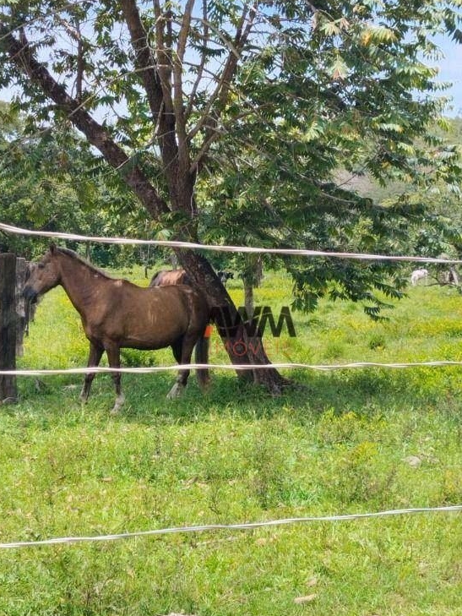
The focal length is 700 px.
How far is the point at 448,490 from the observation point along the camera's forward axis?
222 inches

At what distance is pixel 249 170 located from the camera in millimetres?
9739

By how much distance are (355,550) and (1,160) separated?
7474mm

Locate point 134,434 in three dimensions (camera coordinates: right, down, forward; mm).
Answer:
(-983, 1294, 7179)

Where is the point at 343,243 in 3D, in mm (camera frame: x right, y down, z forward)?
(1560, -891, 9774)

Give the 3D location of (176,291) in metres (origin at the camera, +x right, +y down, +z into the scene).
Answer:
(-0.75, -0.23, 9.61)

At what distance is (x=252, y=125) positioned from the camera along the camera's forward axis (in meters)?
8.97

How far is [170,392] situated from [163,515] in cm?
428

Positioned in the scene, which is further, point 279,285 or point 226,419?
point 279,285

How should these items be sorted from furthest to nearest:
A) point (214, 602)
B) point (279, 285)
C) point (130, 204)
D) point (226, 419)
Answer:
point (279, 285) > point (130, 204) > point (226, 419) > point (214, 602)

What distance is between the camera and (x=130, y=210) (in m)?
11.2

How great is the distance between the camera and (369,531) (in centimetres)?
494

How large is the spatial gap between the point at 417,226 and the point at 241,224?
2.31 m

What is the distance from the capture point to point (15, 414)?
25.8 ft

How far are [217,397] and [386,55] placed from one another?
459 centimetres

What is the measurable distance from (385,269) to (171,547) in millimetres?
5609

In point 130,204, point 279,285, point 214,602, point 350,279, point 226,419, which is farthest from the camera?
point 279,285

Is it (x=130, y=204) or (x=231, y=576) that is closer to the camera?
(x=231, y=576)

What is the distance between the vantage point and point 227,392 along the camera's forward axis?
9.43 metres

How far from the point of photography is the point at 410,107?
7.81 m

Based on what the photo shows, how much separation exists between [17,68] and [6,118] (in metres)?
1.02

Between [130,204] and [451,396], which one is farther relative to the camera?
[130,204]

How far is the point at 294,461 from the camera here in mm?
6325
